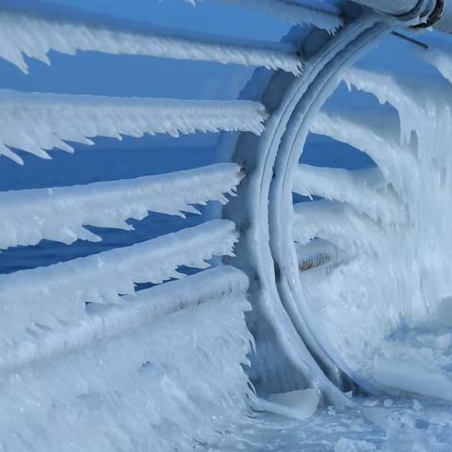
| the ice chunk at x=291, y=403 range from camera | 3.33 m |
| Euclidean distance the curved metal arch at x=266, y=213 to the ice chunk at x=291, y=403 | 0.55 m |
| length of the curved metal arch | 1.02 m |
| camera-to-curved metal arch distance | 3.43 m |
